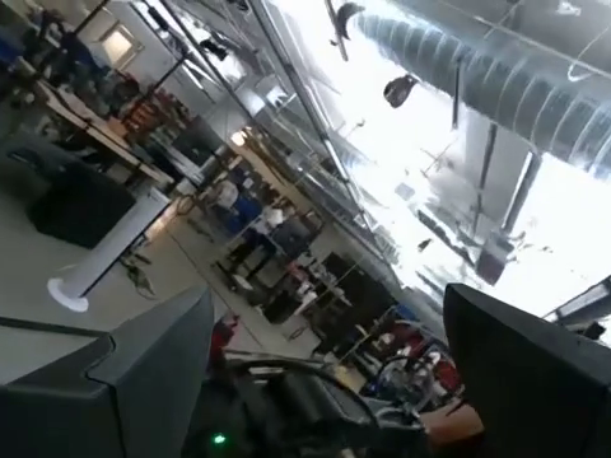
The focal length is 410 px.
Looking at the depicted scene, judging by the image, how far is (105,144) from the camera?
10.451 ft

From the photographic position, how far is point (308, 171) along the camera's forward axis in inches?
219.91

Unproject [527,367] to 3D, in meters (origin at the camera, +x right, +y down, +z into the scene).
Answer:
(0.040, 0.025, 0.074)

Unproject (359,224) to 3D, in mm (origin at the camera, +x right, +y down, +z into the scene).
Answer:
(725, -59, 5606)

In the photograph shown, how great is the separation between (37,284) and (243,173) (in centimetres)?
329.7

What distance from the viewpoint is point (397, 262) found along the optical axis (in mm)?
5551

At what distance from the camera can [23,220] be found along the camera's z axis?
118.61 inches

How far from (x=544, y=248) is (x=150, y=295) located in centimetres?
359.5

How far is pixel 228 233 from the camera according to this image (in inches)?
216.64

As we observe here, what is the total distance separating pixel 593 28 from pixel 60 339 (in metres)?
3.172

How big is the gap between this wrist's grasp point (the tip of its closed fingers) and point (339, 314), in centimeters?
556.4

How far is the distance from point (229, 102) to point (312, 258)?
2341 millimetres

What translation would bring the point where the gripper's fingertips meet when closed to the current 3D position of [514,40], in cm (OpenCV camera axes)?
(108.9, -101.1, 206.9)

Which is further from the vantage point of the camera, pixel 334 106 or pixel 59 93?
pixel 334 106

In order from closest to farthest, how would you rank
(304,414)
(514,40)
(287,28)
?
1. (304,414)
2. (514,40)
3. (287,28)

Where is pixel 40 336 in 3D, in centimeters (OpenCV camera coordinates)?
(-144.4, 58.5, 218.2)

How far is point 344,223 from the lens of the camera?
5599 mm

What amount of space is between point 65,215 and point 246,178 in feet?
8.889

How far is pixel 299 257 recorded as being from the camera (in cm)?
555.6

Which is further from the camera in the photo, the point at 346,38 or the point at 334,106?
the point at 334,106

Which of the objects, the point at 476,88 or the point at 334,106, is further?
the point at 334,106

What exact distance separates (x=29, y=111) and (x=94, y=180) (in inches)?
27.04

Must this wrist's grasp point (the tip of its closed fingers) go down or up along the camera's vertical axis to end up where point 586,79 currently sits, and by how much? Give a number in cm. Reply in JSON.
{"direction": "up", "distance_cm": 72.3}

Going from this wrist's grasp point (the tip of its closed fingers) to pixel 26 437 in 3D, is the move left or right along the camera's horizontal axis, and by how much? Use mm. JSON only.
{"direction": "left", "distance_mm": 35}

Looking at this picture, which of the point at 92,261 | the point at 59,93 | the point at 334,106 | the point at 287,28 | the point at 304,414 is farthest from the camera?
the point at 334,106

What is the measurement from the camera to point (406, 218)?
5537 mm

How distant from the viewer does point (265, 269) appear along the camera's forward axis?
5.524m
